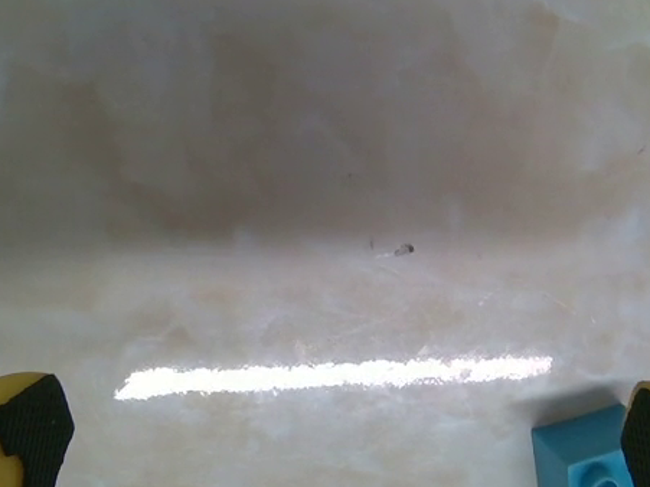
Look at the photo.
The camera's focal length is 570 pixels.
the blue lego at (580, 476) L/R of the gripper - right
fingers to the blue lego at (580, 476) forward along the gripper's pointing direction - 39 mm
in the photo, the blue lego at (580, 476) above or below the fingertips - below
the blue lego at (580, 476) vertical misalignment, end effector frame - down: 67 mm
